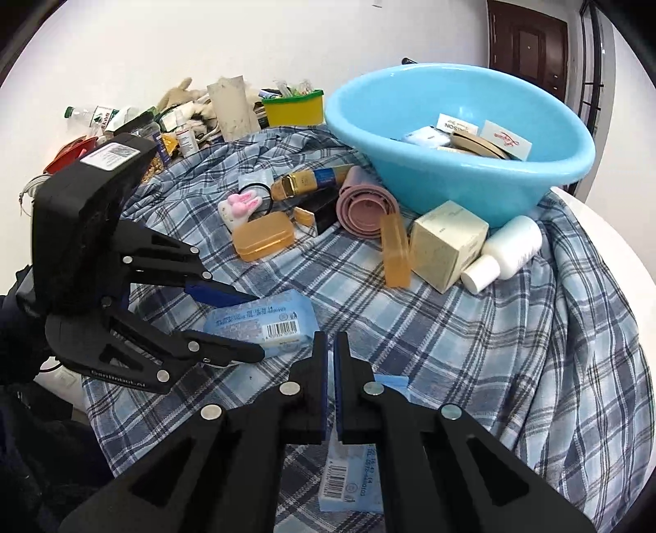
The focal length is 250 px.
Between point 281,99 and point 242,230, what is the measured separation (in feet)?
1.307

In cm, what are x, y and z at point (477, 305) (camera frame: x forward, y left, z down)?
(17.8, -12.3, 2.6)

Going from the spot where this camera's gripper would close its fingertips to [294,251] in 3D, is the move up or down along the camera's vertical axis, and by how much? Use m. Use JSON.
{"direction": "up", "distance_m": 0.057}

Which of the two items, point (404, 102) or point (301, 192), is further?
point (404, 102)

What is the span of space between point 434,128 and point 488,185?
174mm

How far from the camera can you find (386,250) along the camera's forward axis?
0.184 meters

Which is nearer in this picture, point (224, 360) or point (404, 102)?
point (224, 360)

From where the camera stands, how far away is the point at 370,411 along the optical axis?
7.2cm

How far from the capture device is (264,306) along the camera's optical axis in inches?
6.72

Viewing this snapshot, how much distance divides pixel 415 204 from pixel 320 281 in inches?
4.81

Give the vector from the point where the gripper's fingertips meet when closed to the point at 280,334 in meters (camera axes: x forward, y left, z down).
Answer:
(0.031, 0.032, 0.003)

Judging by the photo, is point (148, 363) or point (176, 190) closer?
point (148, 363)

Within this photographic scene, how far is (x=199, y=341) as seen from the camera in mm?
131

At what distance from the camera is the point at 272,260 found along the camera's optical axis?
0.222 meters

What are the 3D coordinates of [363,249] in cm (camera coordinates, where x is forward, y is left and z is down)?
(23.3, -3.4, -2.3)

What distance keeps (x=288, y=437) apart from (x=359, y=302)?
138 mm

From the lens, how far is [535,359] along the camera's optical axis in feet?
0.400

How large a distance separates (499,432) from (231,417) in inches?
6.16

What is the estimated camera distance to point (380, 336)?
17.4cm

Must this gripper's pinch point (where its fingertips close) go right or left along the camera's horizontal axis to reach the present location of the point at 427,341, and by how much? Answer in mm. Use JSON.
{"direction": "right", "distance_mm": 71}

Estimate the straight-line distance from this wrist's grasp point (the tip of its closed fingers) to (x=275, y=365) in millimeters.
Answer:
60

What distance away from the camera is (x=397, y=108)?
29.6 centimetres

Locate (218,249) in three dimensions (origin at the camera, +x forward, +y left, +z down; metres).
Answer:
(0.259, 0.120, -0.028)

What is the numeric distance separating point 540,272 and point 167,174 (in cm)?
58.3

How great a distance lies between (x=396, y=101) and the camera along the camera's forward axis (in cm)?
29.1

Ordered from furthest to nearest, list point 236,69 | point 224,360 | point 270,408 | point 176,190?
point 236,69
point 176,190
point 224,360
point 270,408

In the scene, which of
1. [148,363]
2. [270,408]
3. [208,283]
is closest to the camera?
[270,408]
